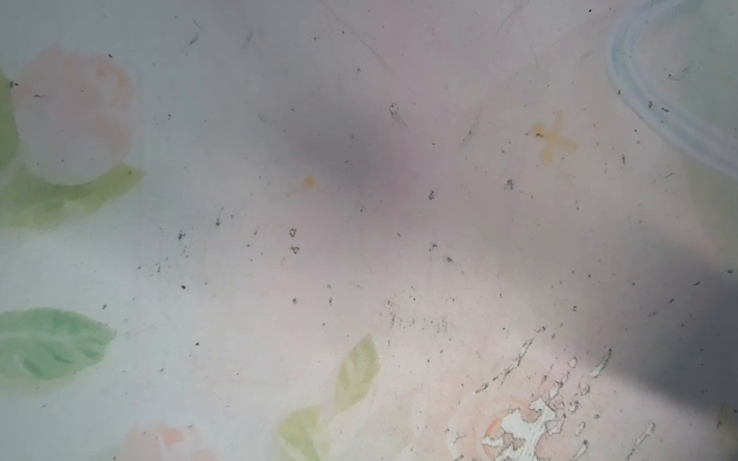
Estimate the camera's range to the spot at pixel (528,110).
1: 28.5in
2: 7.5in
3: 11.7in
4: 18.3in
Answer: 2
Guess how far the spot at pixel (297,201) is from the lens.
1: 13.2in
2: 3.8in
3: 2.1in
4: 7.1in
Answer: 4
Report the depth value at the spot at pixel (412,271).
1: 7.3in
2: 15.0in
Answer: 1
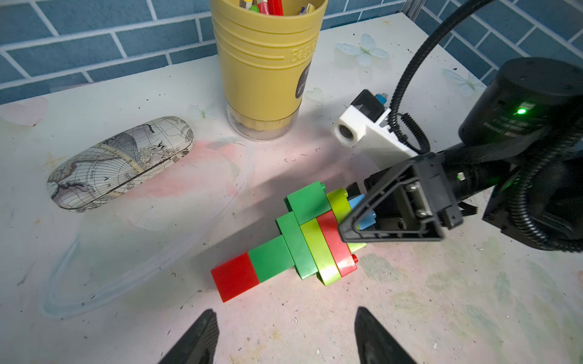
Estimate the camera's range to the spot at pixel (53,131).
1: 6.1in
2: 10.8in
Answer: 2
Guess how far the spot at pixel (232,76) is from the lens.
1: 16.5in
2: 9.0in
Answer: 2
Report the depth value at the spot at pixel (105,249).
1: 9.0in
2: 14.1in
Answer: 1
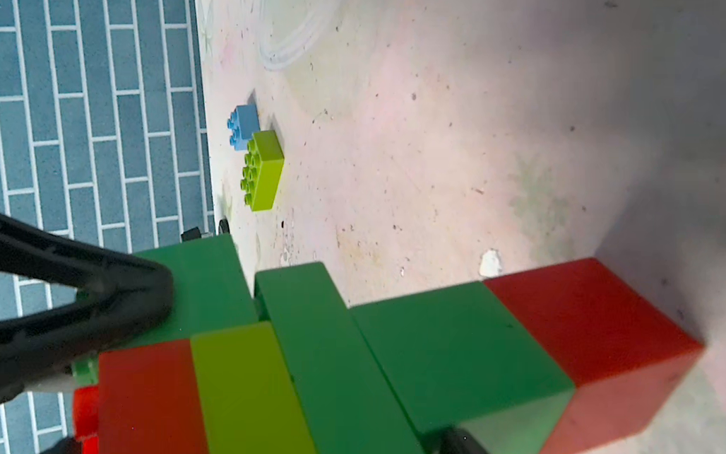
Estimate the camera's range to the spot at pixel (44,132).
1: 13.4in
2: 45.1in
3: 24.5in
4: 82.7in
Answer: 3
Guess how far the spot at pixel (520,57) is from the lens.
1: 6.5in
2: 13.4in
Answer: 1
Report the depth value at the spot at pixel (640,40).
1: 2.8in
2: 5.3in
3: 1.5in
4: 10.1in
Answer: 2
